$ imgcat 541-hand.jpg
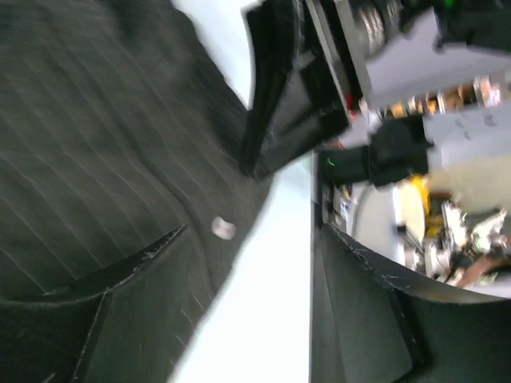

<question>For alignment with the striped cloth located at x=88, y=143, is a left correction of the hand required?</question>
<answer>yep</answer>
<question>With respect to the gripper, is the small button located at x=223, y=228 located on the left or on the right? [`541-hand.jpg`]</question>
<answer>left</answer>
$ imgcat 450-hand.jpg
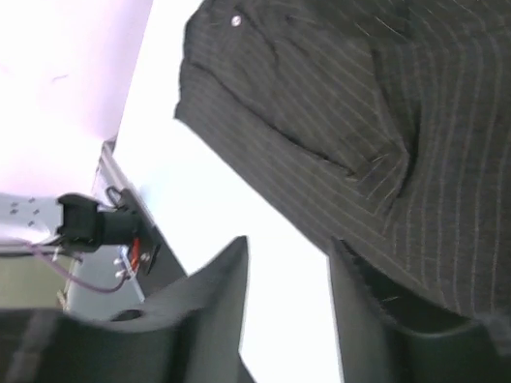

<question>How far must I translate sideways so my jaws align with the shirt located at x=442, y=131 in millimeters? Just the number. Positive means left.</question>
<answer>-112</answer>
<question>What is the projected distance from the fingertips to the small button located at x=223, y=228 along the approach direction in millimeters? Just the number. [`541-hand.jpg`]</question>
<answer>52</answer>
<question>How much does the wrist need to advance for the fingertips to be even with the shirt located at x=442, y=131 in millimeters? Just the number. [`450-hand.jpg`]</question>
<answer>127</answer>
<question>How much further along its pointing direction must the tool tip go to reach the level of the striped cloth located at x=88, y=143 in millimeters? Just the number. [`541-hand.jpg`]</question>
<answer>45</answer>
